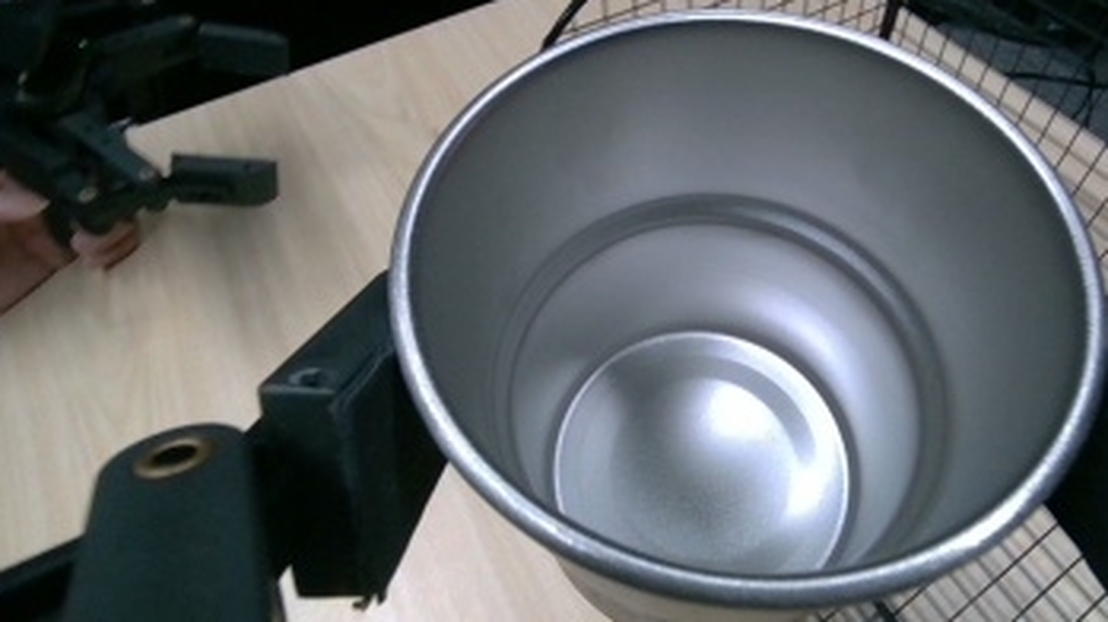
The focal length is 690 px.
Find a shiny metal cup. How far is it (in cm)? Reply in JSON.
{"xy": [750, 312], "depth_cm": 12.5}
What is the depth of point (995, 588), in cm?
26.4
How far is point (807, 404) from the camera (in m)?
0.122
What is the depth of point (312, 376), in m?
0.063
